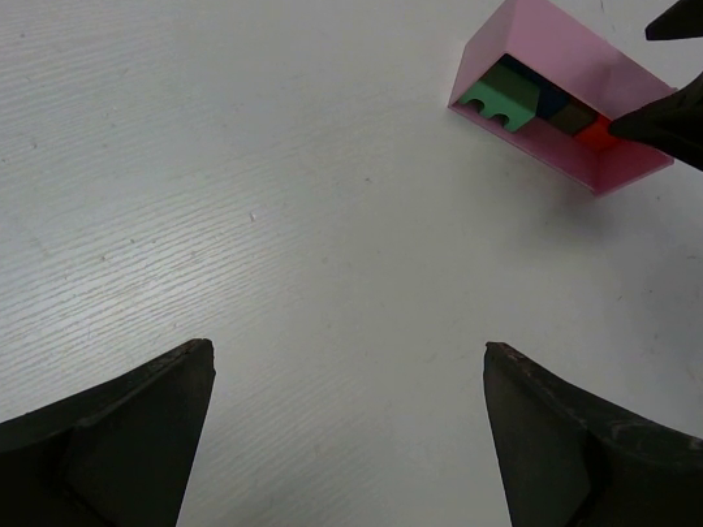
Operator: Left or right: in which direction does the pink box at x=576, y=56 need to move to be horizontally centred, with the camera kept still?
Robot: Left.
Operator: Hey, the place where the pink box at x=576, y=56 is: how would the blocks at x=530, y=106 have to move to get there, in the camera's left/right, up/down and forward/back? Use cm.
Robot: Right by 2.5 cm, then up by 2.7 cm, then back by 2.6 cm.
